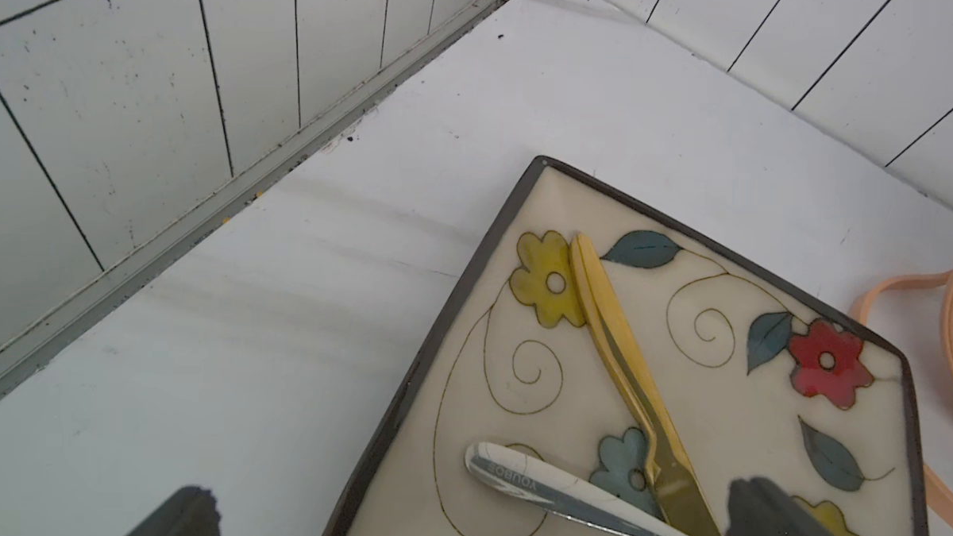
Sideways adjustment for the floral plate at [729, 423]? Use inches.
4.9 to the right
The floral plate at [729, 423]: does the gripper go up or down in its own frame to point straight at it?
down
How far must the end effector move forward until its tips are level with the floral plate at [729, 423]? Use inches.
4.1
